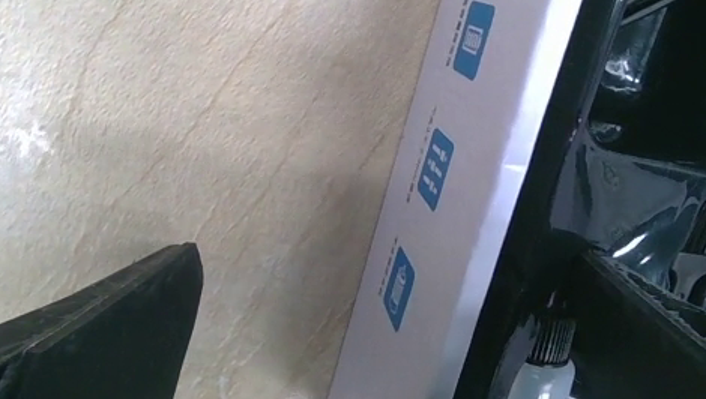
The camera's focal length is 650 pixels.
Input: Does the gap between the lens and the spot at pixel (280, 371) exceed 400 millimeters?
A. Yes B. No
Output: B
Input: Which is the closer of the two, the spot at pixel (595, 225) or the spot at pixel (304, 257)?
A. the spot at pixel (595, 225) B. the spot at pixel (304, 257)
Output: A
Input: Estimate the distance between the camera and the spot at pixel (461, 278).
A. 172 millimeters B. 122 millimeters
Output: B
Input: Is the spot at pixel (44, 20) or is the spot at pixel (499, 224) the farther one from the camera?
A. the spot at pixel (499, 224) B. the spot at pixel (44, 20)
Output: B
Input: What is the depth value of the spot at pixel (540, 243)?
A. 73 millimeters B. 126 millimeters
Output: B
